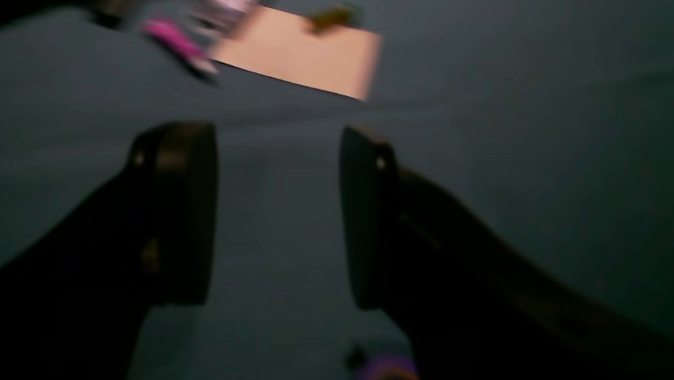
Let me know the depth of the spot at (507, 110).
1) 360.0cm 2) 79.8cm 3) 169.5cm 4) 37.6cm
4
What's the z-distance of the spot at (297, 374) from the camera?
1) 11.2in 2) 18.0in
1
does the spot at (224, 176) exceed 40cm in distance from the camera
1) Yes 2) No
2
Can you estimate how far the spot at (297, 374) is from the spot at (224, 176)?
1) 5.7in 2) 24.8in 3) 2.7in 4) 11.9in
1
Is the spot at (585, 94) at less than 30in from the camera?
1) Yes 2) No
1
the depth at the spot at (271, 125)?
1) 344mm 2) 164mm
1
